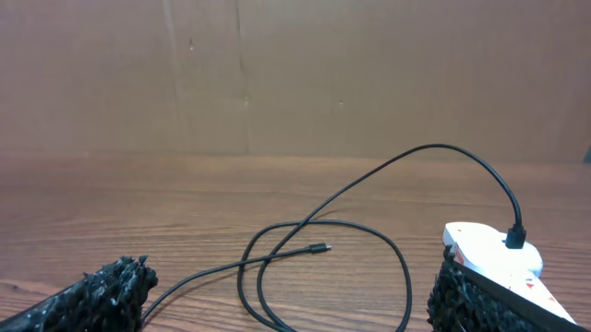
Where does the socket at pixel (495, 263) sit, left or right, with respect to the gripper?
right
